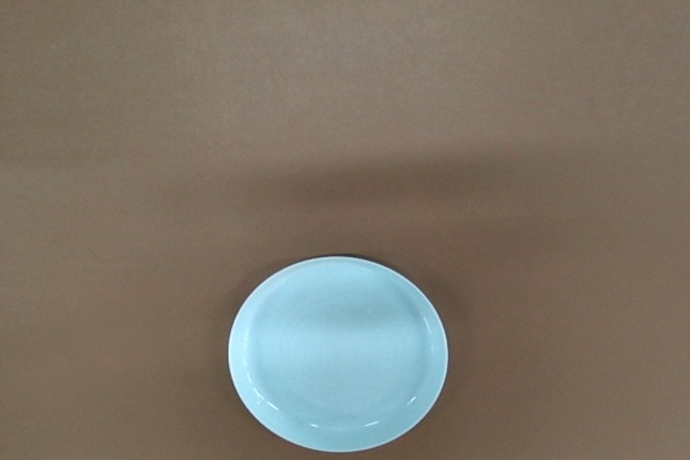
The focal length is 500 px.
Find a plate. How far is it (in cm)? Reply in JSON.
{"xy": [338, 341], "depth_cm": 43.6}
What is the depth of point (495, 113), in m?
0.368
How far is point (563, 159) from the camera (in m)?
0.379
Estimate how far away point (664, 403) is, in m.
0.456
